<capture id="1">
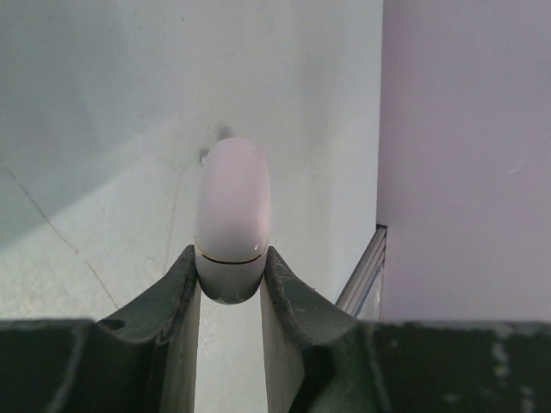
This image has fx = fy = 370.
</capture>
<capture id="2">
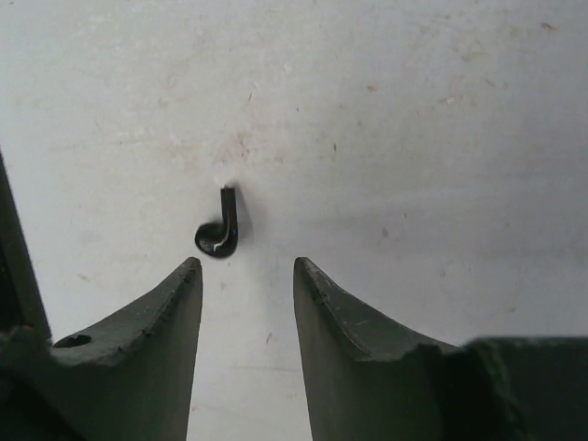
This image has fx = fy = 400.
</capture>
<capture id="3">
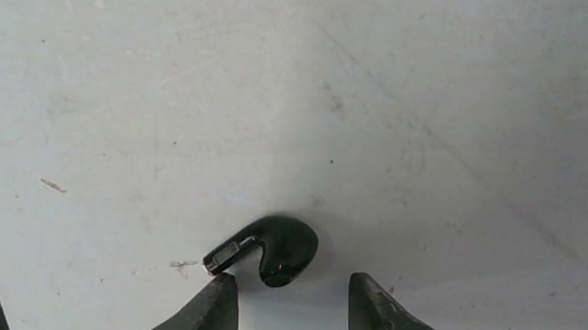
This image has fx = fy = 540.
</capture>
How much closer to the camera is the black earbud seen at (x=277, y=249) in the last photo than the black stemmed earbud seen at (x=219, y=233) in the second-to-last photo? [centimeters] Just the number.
3.3

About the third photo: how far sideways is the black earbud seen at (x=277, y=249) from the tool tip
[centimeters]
left: 0.3

